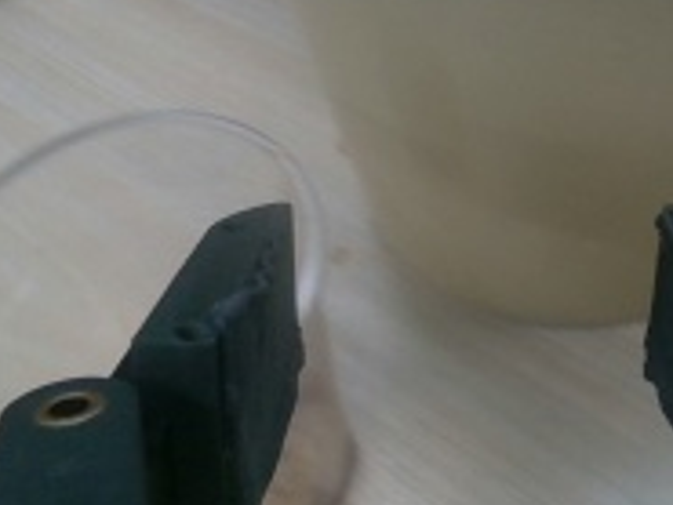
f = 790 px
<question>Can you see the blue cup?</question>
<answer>No.</answer>
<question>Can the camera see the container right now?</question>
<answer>Yes.</answer>
